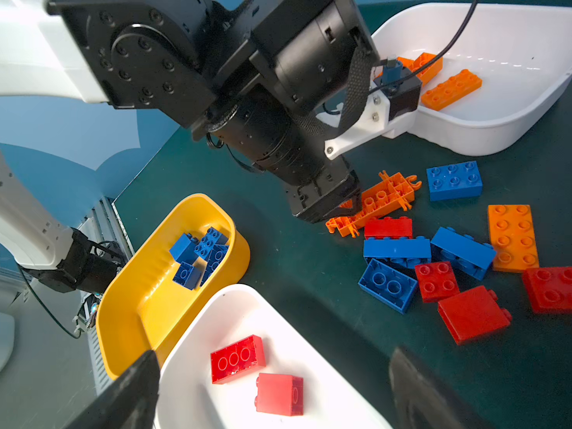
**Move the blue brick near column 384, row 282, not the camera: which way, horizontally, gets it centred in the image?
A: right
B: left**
B

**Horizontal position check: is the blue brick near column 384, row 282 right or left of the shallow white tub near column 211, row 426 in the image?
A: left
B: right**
B

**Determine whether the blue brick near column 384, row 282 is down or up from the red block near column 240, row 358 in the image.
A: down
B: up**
B

